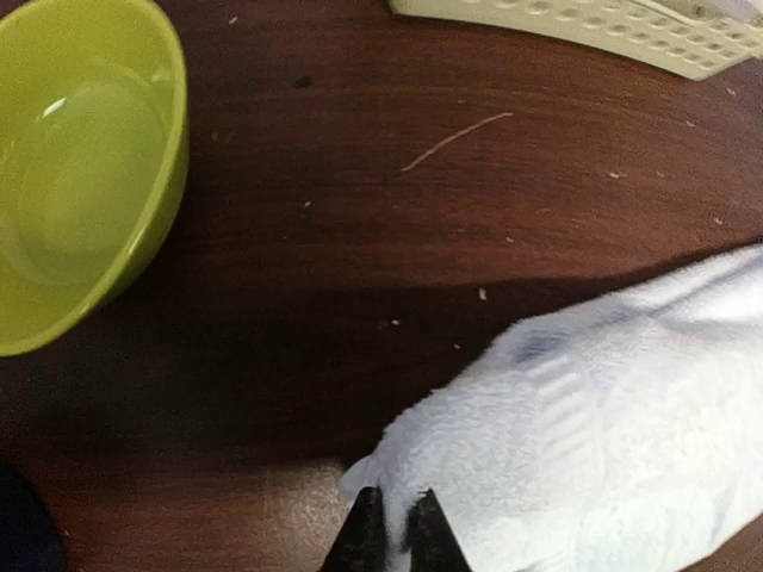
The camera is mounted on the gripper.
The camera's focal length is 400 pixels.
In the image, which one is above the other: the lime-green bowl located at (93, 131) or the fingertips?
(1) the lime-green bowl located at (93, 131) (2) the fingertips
(1)
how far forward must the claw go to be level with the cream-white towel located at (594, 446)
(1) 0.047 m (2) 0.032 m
(2)
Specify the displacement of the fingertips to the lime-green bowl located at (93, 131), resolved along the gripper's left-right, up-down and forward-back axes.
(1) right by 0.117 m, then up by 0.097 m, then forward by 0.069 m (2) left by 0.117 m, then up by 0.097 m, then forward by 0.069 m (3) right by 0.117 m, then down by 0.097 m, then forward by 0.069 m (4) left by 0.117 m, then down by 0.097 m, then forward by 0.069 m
(2)
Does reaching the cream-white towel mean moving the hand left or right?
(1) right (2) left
(1)
